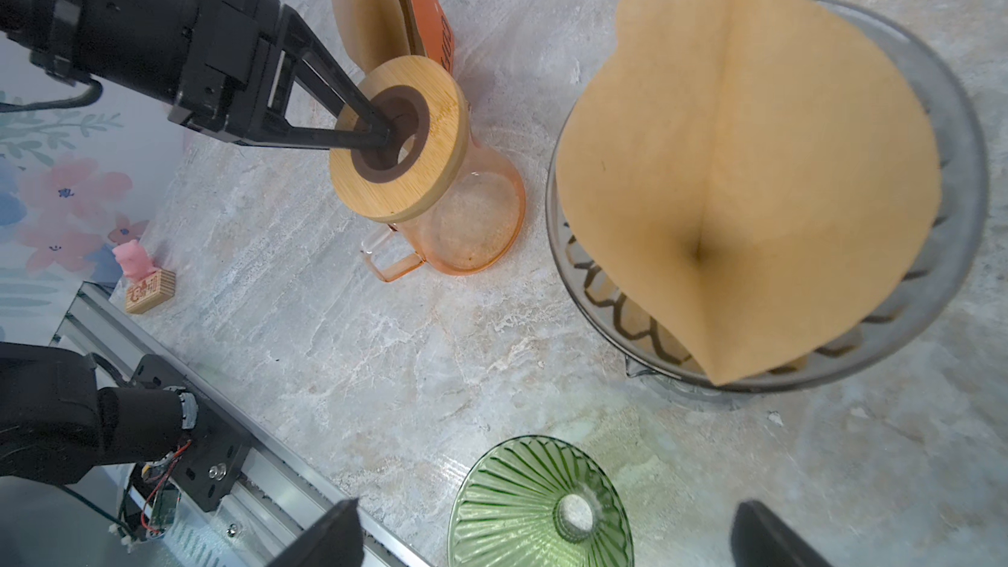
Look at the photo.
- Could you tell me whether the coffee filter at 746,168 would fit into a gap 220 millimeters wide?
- yes
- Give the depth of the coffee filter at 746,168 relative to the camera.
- 143 millimeters.
